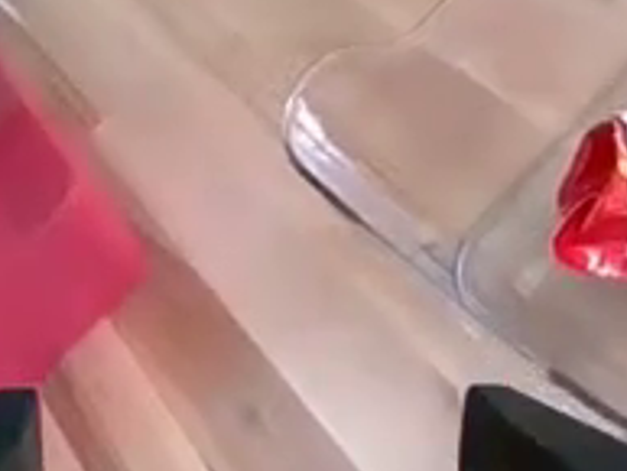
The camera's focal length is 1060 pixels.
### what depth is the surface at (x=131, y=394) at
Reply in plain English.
I'd say 43.0 centimetres.

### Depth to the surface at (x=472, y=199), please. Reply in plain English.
Close to 40.5 centimetres.

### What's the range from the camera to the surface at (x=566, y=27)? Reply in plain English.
Depth: 42.6 centimetres.

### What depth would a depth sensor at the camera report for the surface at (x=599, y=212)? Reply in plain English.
I'd say 33.3 centimetres.

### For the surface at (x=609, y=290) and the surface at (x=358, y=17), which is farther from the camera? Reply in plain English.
The surface at (x=358, y=17).

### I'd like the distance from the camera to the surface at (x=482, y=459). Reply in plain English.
It's about 10.3 centimetres away.

